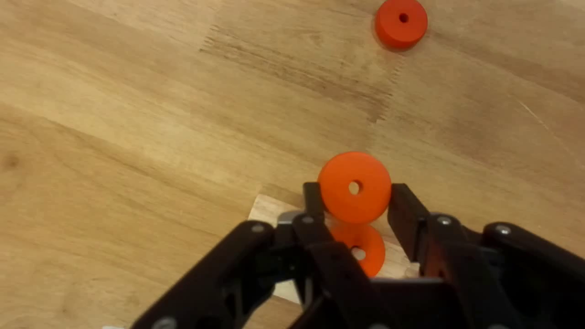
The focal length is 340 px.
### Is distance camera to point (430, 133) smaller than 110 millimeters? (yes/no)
No.

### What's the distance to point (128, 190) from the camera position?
About 209 millimeters.

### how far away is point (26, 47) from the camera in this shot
About 213 millimeters.

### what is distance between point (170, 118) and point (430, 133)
About 179 millimeters.

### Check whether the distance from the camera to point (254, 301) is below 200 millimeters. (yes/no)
Yes.

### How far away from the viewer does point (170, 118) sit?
About 218 millimeters.

